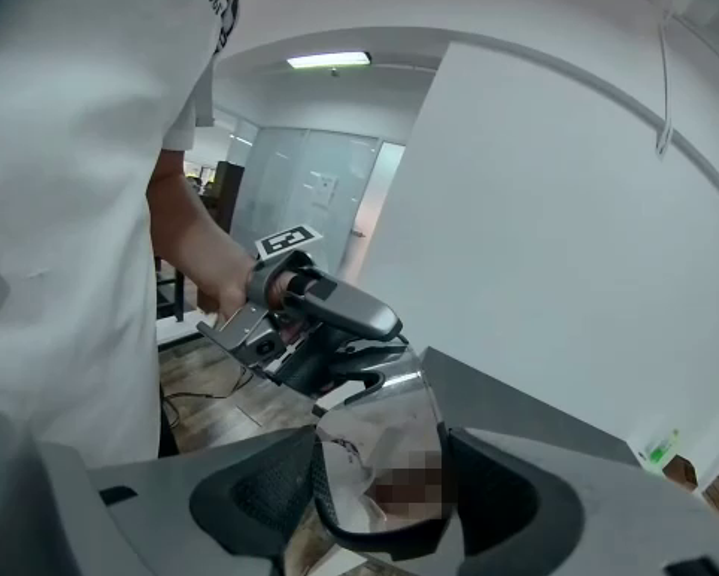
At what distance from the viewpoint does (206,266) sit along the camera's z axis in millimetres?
226

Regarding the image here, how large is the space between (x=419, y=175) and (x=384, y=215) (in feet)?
0.73

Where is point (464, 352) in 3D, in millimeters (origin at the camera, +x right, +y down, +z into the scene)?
(452, 273, 878)

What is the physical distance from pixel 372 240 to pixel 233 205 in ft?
3.86

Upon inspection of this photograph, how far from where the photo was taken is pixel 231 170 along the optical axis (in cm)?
141.1

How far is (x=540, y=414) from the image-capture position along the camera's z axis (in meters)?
0.64

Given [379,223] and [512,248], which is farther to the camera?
[379,223]

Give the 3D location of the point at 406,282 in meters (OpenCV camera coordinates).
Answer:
(0.200, -0.024, 0.953)

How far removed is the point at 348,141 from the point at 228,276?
3285 mm

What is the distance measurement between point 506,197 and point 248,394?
1.71 meters

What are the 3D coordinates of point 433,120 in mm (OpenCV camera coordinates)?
(290, -712, 819)

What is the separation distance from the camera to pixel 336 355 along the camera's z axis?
20.3 cm

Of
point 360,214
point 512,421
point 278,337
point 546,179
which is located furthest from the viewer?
point 360,214

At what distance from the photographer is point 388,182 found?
2.74m

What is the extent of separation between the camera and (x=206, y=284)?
0.23 meters

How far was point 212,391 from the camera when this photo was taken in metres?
1.18

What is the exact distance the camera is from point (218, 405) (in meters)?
1.11

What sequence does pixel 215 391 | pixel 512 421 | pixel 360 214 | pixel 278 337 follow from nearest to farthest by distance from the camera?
1. pixel 278 337
2. pixel 512 421
3. pixel 215 391
4. pixel 360 214

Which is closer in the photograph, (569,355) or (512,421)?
(512,421)

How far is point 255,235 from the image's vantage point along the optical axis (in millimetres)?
3704

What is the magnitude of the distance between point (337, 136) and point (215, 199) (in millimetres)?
2195

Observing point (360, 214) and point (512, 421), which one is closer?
point (512, 421)

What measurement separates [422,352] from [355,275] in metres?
2.25
